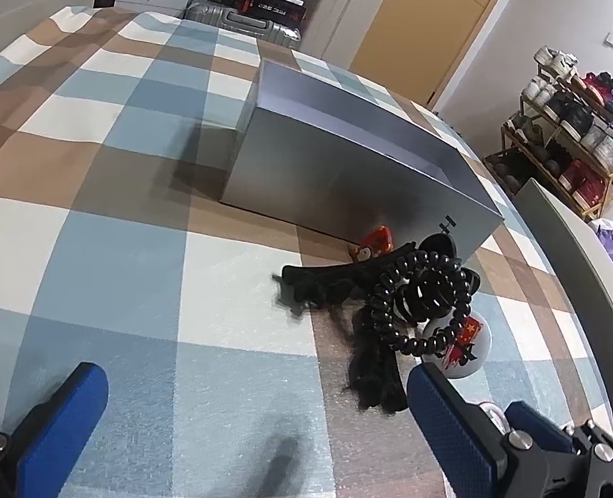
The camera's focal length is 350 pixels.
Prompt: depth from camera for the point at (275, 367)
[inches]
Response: about 5.7 inches

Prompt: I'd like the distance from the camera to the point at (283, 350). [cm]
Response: about 15.3 centimeters

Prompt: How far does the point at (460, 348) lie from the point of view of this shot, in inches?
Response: about 7.0 inches

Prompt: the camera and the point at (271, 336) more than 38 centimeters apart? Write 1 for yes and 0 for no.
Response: 0

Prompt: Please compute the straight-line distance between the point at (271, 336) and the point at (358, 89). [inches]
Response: about 19.0 inches

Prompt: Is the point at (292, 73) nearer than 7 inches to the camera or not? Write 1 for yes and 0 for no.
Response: 0

